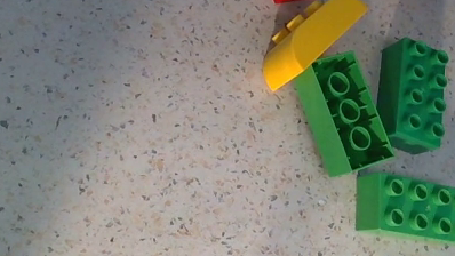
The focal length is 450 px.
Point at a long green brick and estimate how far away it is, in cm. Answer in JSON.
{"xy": [413, 81], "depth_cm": 26.1}
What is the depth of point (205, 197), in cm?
22.9
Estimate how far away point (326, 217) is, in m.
0.246
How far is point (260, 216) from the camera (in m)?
0.235
